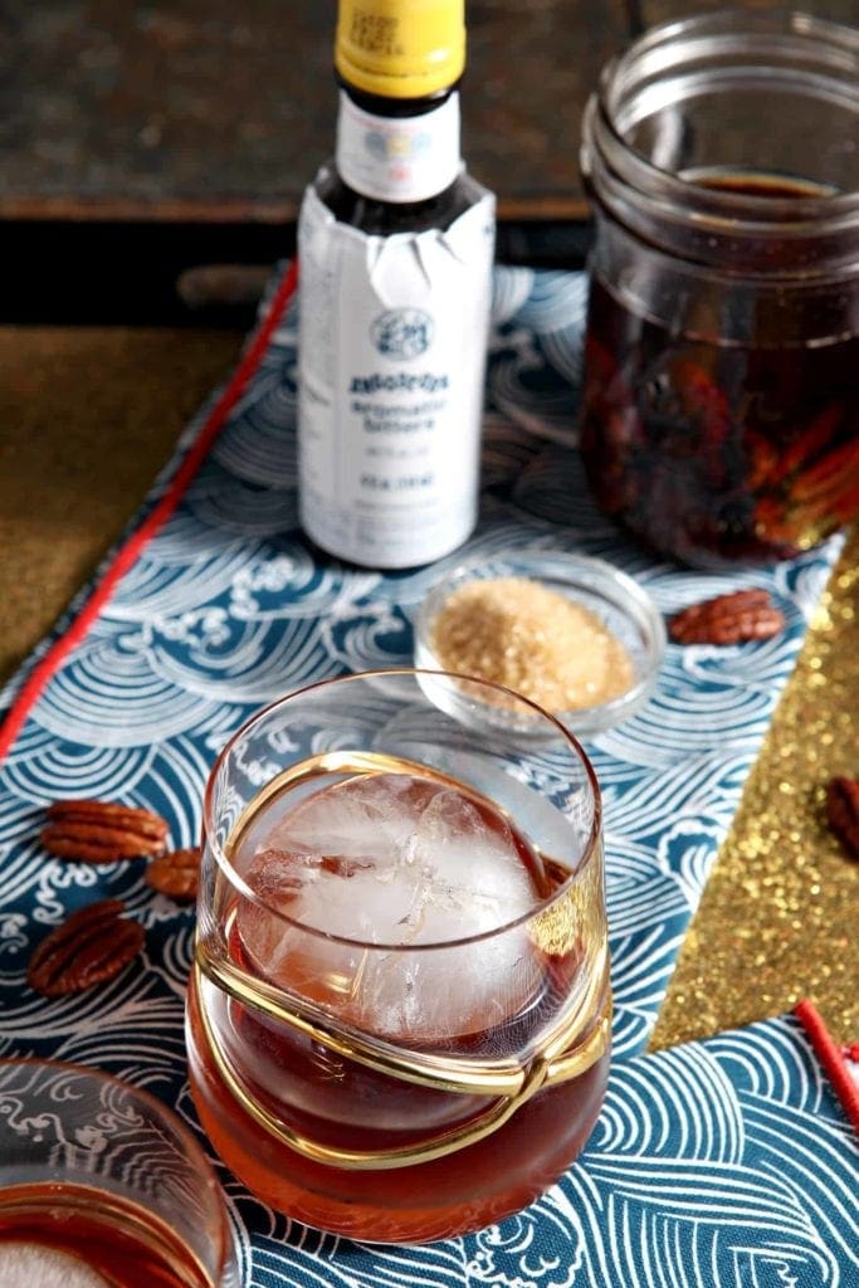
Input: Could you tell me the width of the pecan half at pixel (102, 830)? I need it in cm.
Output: about 1.3 cm
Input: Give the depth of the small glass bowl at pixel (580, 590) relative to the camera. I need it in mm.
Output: about 613 mm
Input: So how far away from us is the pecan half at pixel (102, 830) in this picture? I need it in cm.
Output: about 54.8 cm
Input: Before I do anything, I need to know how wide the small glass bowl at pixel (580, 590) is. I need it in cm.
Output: about 5.7 cm
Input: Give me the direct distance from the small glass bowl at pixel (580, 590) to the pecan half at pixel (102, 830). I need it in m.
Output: about 0.136 m
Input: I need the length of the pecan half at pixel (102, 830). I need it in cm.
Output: about 2.7 cm
